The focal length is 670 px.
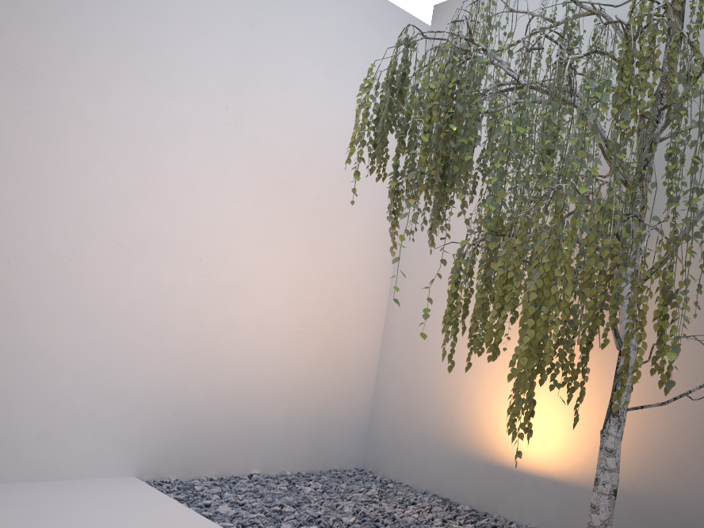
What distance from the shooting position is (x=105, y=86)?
3882 mm

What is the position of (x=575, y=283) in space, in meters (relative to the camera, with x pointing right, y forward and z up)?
(0.57, 1.66, -0.05)

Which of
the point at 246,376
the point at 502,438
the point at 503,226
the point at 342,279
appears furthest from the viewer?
the point at 342,279

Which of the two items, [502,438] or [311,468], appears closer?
[502,438]

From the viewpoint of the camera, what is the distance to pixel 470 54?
2.55m

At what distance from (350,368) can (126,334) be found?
1412 millimetres

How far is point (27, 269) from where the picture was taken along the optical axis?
3.69 meters

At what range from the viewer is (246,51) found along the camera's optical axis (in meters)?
4.29

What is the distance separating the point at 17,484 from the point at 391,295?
2.34 m

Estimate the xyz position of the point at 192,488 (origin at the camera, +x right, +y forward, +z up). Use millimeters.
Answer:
(-822, 3869, -1225)

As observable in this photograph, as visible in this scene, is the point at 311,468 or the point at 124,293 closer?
the point at 124,293

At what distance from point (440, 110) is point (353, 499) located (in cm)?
244

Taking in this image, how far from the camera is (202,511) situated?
11.2ft

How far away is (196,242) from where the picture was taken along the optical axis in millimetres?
4121

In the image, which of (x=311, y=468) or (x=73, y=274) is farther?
(x=311, y=468)

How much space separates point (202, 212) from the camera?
414cm

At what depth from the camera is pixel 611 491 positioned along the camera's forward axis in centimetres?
249

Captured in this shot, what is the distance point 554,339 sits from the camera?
61.5 inches

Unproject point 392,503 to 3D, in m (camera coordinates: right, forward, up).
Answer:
(0.24, 3.78, -1.36)

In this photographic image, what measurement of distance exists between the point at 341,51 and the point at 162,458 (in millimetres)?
2708

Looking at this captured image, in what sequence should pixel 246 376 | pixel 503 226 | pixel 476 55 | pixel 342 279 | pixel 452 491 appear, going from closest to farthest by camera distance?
1. pixel 503 226
2. pixel 476 55
3. pixel 452 491
4. pixel 246 376
5. pixel 342 279

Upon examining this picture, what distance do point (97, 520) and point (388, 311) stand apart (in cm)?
229

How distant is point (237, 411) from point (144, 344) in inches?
26.3
